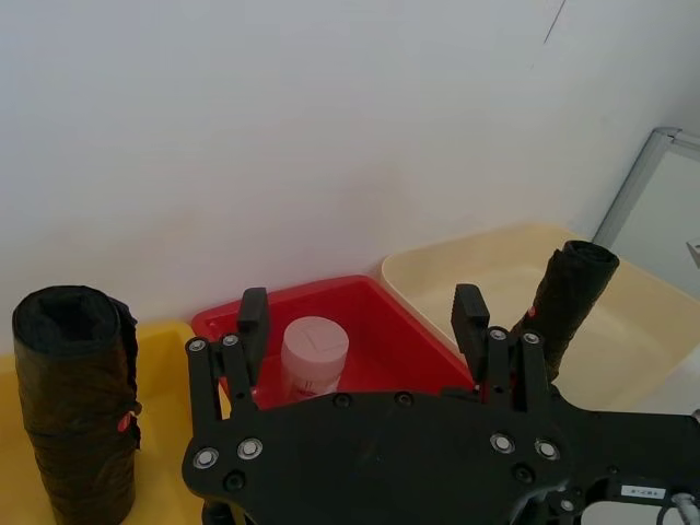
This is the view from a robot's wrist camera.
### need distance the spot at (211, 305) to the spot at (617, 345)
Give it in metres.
0.525 m

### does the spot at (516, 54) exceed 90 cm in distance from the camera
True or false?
false

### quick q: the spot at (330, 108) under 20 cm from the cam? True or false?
false

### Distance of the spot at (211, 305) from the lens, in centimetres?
36.0 cm

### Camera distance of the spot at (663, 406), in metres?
0.527 m

